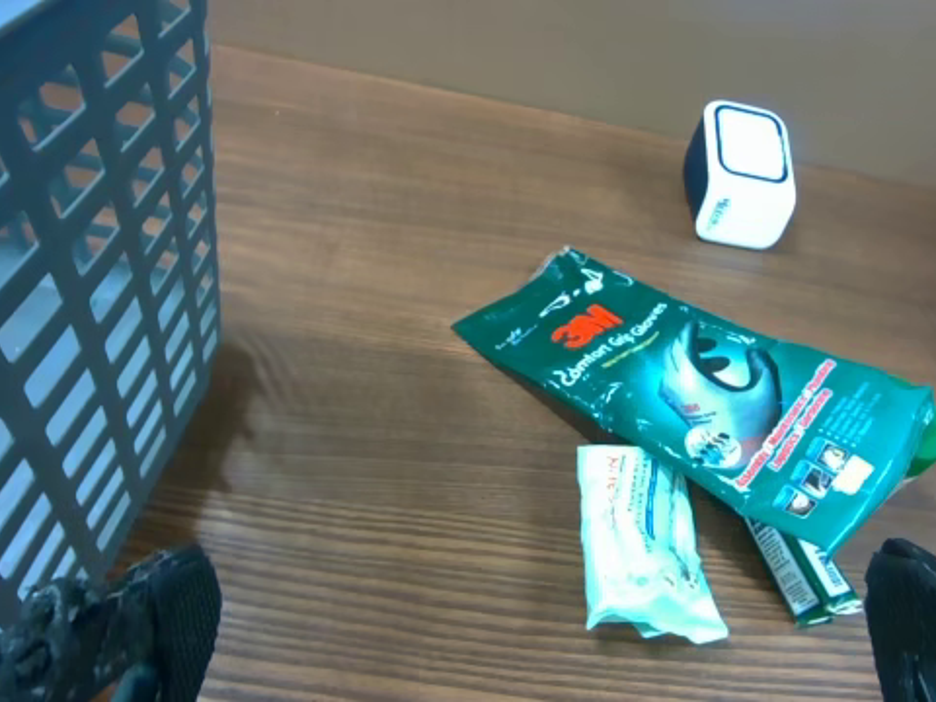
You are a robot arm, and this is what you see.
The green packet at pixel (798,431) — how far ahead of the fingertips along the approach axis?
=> That'd be 23.6 centimeters.
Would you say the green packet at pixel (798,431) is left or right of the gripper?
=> My answer: right.
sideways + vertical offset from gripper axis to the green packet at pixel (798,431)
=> Shift 14.5 centimeters right and 12.9 centimeters down.
